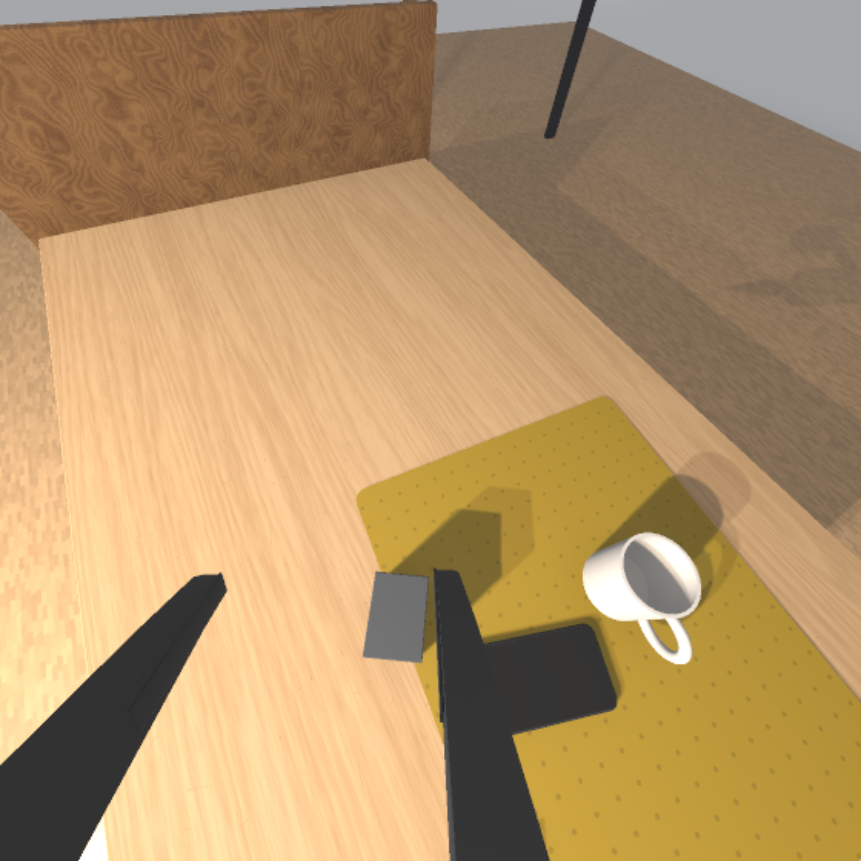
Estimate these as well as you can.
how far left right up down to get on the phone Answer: 14 centimeters right and 27 centimeters down, roughly.
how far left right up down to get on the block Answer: 0 centimeters right and 19 centimeters down, roughly.
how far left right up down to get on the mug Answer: 26 centimeters right and 22 centimeters down, roughly.
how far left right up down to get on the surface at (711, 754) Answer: 28 centimeters right and 32 centimeters down, roughly.
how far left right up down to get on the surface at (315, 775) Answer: 7 centimeters left and 31 centimeters down, roughly.
